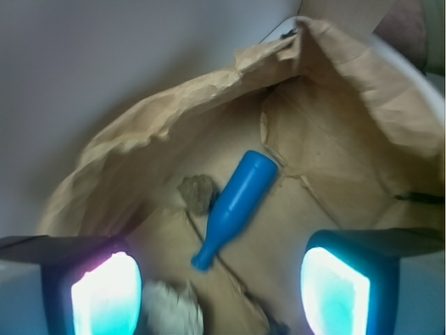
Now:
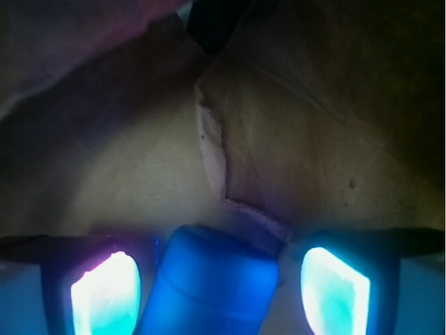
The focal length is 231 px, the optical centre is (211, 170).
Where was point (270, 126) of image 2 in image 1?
[287, 123]
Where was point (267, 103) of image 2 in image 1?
[288, 114]
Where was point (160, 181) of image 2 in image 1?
[240, 137]
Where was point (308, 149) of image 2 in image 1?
[301, 135]
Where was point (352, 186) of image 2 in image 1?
[317, 153]
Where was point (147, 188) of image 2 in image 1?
[234, 139]
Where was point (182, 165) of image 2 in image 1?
[249, 132]
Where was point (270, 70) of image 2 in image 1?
[292, 101]
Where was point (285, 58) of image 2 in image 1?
[299, 97]
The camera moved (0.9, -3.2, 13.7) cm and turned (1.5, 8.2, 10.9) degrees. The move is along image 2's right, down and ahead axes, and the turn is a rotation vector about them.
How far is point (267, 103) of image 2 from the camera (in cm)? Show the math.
Match in image 1: (288, 114)
Lens distortion: small
With the camera's turn undone = (288, 114) rotated by (-1.5, -8.2, -10.9) degrees = (242, 112)
Parallax in x = 242 - 267 = -25 px
Pixels from centre = 242 - 211 = 31 px
Depth = (focal length × move right - pixels from centre × move ahead) / parallax = (231 × 0.9 - 31 × 13.7) / (-25) = (207.9 - 424.7) / (-25) = -216.8 / (-25) = 8.7 cm
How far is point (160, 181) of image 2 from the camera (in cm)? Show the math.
Match in image 1: (240, 137)
Lens distortion: small
With the camera's turn undone = (240, 137) rotated by (-1.5, -8.2, -10.9) degrees = (201, 142)
Parallax in x = 201 - 160 = 41 px
Pixels from centre = 201 - 211 = -10 px
Depth = (focal length × move right - pixels from centre × move ahead) / parallax = (231 × 0.9 - (-10) × 13.7) / 41 = (207.9 - (-137)) / 41 = 344.9 / 41 = 8.4 cm
